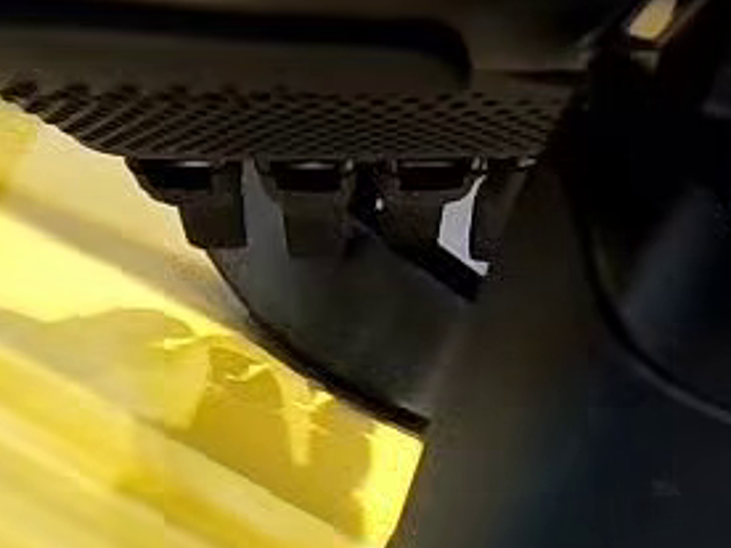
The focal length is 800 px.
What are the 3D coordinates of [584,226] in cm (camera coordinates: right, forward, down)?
(1.5, 5.4, -0.3)

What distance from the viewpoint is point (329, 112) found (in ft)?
0.255

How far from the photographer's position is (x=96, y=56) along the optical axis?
0.068 m

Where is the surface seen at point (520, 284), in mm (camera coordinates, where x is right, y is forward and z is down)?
(12, 60, 1)

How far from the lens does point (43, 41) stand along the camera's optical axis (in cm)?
6.5

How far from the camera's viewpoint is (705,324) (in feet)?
0.159

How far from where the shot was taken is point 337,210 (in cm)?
13.3

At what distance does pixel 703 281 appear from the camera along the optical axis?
0.048 m

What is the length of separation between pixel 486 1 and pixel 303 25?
0.044 ft

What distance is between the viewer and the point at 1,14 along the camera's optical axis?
0.203 ft

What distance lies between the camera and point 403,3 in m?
0.055

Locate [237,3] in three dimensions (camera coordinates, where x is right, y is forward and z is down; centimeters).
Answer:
(-0.9, 5.8, -1.9)

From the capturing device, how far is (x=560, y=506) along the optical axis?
5.4cm
